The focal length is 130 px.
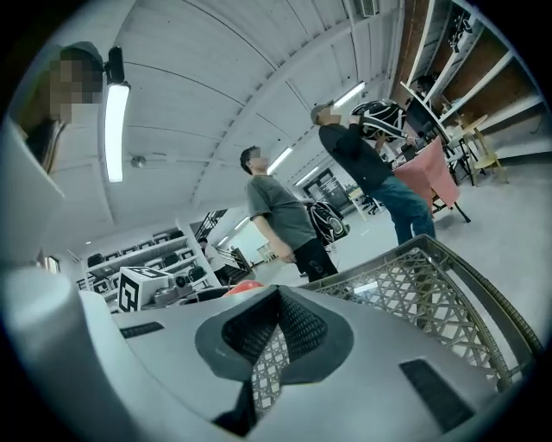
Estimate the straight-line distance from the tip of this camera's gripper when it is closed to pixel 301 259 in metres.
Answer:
0.830

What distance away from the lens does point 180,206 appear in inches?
110.01

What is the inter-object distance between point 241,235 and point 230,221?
0.750 meters

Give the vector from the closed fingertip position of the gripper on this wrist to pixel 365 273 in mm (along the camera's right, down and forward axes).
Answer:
(312, 128, 287)

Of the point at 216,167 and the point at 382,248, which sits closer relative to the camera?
the point at 382,248

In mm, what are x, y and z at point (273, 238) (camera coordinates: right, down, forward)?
(-32, 113, 863)

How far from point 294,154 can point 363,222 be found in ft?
9.675

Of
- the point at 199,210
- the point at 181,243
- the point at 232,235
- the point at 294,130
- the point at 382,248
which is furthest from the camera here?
the point at 232,235

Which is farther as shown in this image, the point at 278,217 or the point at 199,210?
the point at 199,210

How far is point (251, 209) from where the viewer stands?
930 mm

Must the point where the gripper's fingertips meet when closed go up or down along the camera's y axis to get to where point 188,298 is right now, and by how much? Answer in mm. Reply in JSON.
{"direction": "down", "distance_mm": 65}

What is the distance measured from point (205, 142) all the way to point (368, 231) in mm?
3617

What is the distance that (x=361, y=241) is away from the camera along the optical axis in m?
2.298

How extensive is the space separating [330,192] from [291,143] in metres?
2.774

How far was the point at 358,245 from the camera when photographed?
7.360 feet

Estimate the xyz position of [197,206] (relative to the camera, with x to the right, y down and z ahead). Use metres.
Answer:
(-2.189, -0.409, 3.198)

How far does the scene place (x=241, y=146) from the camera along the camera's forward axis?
245.6cm

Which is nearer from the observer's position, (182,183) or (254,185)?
(254,185)

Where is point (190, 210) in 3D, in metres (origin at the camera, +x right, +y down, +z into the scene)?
(-2.249, -0.295, 2.941)

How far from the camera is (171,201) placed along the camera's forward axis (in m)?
2.519

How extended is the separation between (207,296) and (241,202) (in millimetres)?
4465

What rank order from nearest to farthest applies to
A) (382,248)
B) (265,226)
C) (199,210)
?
1. (265,226)
2. (382,248)
3. (199,210)

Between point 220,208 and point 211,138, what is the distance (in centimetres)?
216.7

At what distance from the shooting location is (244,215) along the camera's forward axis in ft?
15.399

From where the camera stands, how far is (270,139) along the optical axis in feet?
8.916

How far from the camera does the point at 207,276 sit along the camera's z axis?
2.170 metres

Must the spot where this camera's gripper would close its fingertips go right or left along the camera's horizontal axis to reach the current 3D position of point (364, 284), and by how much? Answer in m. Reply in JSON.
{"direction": "right", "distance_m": 0.282}
